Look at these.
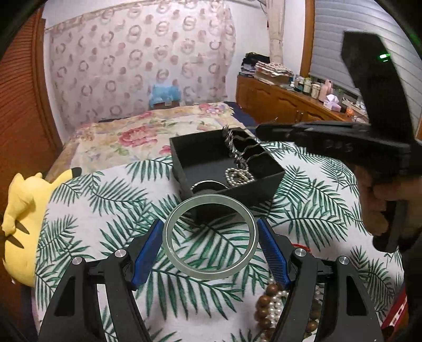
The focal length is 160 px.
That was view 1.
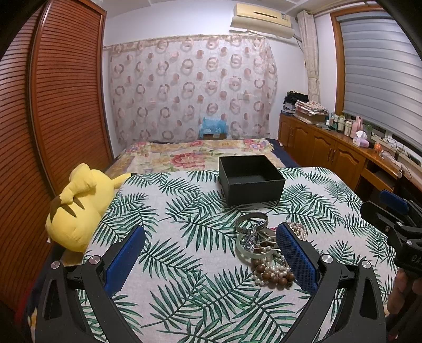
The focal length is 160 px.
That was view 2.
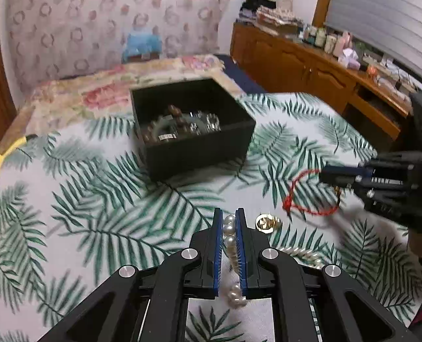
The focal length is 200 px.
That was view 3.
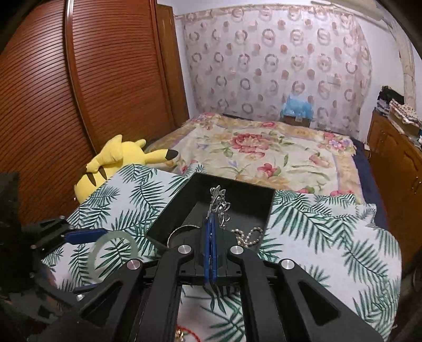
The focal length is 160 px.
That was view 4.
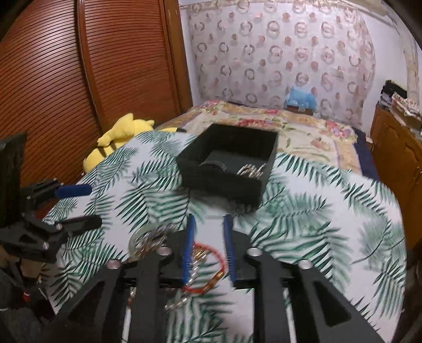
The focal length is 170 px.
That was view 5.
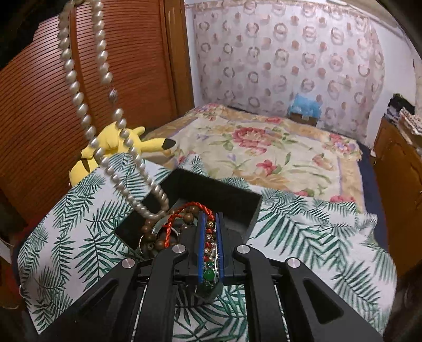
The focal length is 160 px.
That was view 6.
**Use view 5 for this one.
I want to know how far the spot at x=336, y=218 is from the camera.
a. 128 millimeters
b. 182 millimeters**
b.

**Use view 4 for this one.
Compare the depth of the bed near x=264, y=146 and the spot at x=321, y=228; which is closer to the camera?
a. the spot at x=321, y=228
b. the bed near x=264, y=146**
a.

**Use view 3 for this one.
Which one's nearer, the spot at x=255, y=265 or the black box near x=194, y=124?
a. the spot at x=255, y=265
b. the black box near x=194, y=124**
a.

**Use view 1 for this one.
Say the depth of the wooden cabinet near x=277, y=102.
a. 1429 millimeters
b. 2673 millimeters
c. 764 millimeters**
a.

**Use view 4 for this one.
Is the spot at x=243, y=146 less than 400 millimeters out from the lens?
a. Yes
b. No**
b.

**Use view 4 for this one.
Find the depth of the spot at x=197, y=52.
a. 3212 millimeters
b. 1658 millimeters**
b.

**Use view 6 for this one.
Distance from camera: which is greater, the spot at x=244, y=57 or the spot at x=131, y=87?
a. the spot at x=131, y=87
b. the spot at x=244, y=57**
b.

